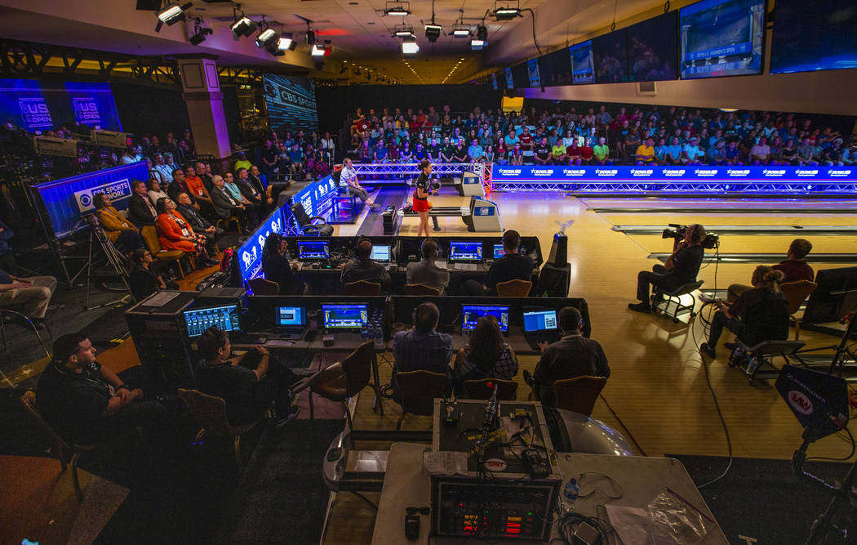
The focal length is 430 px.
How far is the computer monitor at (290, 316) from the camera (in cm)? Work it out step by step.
Endpoints: (275, 316), (306, 316)
Real size ≈ 34.6 cm
Apparent size = 306 - 275 = 31 px
Distance = focal length · real size / apparent size = 430 · 34.6 / 31 = 479.9 cm
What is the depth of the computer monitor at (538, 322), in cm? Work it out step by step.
Endpoints: (523, 322), (557, 319)
Real size ≈ 37.0 cm
Apparent size = √((557 - 523)² + (322 - 319)²) = 34 px
Distance = focal length · real size / apparent size = 430 · 37.0 / 34 = 467.9 cm
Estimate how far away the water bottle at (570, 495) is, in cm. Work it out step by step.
Endpoints: (573, 477), (567, 512)
Real size ≈ 18.5 cm
Apparent size = √((573 - 567)² + (512 - 477)²) = 36 px
Distance = focal length · real size / apparent size = 430 · 18.5 / 36 = 221.0 cm
